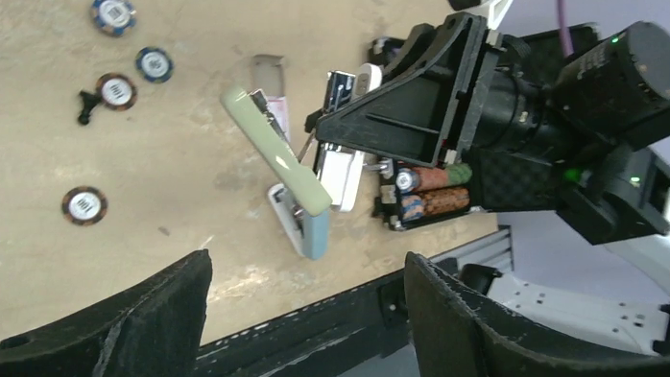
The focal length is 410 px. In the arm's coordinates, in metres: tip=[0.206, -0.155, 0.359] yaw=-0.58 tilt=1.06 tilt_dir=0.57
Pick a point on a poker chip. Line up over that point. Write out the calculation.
Poker chip: pixel (155, 63)
Where the gripper would land: (115, 234)
Gap right in the picture: about 0.029 m
Gap up in the picture: about 0.186 m
Picture right, in the arm's axes = (cos(yaw), sin(yaw)) = (cos(-0.58), sin(-0.58)) = (0.836, -0.548)
Picture up, in the arm's axes = (-sin(yaw), cos(yaw)) = (0.548, 0.836)
Move = gap right * picture right + gap up * picture up = 0.029 * (0.836, -0.548) + 0.186 * (0.548, 0.836) = (0.126, 0.140) m
Target = tip + move = (0.206, -0.155) + (0.126, 0.140) = (0.332, -0.015) m
Distance to move = sqrt(0.126^2 + 0.140^2) = 0.188 m
Already lined up (within 0.02 m)? 0.188 >= 0.02, so no
